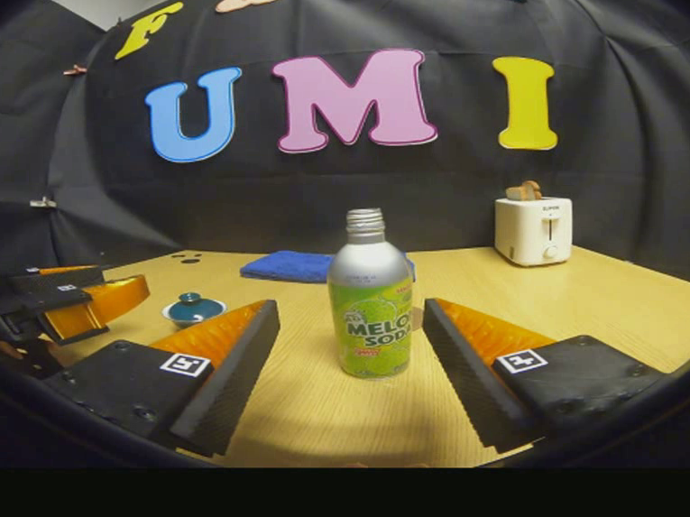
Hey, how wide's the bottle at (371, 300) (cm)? It's about 6.3 cm across.
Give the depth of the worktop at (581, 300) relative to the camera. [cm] 30.5 cm from the camera.
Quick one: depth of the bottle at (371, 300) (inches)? About 7.9 in from the camera.
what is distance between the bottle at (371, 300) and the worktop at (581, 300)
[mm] Roughly 349 mm in a straight line.
